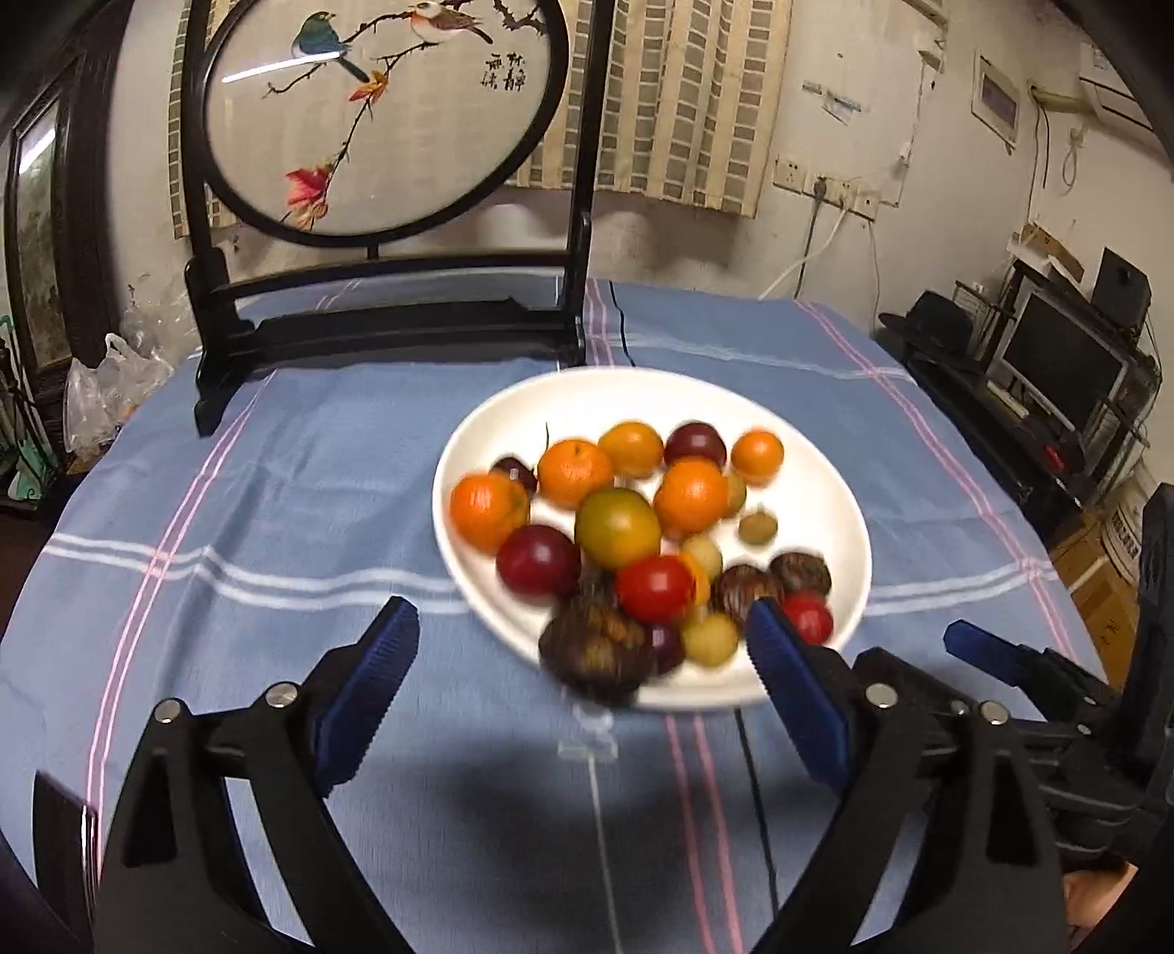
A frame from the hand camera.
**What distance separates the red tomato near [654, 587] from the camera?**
Roughly 15.9 cm.

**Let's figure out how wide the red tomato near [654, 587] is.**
The red tomato near [654, 587]: about 3.0 cm.

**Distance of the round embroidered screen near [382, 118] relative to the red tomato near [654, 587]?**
About 36.3 cm, straight-line.

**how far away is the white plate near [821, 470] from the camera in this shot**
The camera is 28.0 cm from the white plate near [821, 470].

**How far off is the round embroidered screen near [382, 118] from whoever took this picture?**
The camera is 23.0 cm from the round embroidered screen near [382, 118].

